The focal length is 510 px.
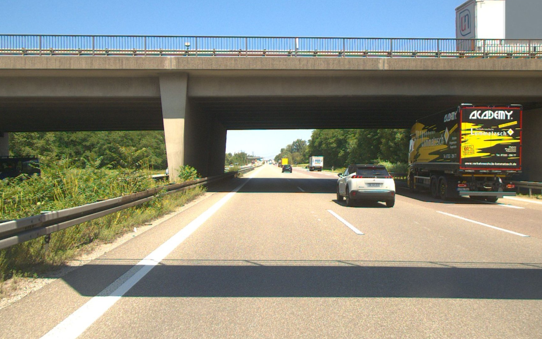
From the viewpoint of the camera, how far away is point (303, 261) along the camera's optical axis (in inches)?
319

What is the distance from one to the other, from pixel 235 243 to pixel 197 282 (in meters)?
3.18

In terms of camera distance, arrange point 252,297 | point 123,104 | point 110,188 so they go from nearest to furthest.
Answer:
point 252,297, point 110,188, point 123,104

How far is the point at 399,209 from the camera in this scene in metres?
17.9

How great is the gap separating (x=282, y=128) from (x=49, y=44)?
29.8 meters

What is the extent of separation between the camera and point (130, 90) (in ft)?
86.1

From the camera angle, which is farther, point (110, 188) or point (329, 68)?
point (329, 68)

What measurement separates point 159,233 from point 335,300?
6.22 meters

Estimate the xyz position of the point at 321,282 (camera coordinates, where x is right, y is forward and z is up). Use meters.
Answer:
(0.66, 6.71, -1.41)

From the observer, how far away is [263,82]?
26.8 m

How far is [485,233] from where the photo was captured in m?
11.8

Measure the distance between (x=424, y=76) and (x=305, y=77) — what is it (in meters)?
6.50

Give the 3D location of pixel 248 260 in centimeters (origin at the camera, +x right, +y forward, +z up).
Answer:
(-35, 820, -138)

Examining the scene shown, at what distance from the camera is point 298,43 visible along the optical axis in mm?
26820

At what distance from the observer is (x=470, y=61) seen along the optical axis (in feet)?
85.6

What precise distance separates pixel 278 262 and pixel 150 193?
22.4ft

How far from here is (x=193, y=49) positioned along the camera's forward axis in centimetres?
2513

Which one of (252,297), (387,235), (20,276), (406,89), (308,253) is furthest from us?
(406,89)

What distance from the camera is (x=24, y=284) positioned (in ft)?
21.7

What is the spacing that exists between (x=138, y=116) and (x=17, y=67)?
1584cm

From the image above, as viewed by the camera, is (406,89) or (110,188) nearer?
(110,188)

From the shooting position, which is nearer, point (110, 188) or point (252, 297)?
point (252, 297)

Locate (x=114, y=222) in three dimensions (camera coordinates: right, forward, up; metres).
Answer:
(-3.46, 11.44, -1.12)
